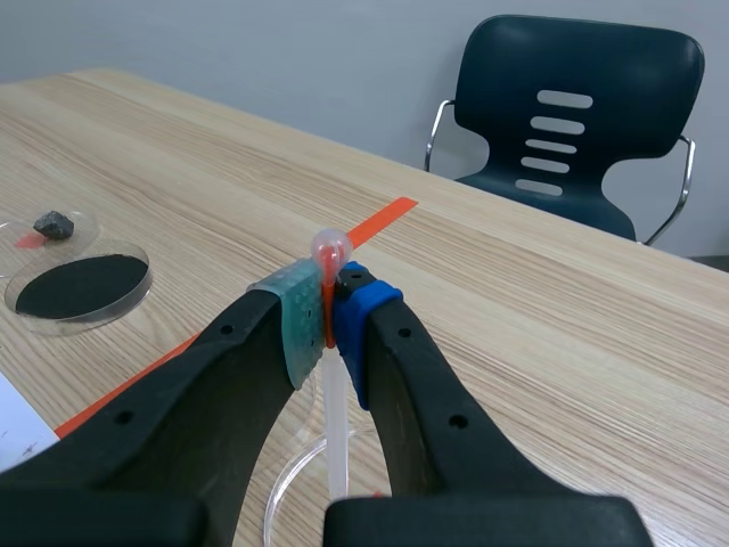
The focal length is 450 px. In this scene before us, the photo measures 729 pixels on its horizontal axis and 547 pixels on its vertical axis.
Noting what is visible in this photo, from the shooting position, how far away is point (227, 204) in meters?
0.411

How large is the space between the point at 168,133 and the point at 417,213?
0.337 meters

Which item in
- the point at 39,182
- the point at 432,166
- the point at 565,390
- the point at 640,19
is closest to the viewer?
the point at 565,390

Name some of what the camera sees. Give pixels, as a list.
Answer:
- pipette (329, 243)

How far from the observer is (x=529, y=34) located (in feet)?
2.894

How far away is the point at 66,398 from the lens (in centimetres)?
24.2

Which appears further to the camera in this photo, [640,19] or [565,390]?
[640,19]

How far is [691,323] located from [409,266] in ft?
0.663

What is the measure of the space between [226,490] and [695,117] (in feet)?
4.443

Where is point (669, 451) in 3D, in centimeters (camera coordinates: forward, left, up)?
(23.0, -15.6, -9.4)

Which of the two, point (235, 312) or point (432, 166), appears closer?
point (235, 312)

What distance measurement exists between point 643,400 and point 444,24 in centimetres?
92.6

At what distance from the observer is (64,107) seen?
60.1 cm

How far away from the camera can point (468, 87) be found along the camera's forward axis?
94.9 centimetres

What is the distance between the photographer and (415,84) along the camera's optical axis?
1039 millimetres

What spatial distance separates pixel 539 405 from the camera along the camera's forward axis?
0.250 m

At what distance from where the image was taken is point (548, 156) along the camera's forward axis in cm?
100.7

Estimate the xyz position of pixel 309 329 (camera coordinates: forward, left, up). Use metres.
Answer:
(0.116, 0.016, -0.015)
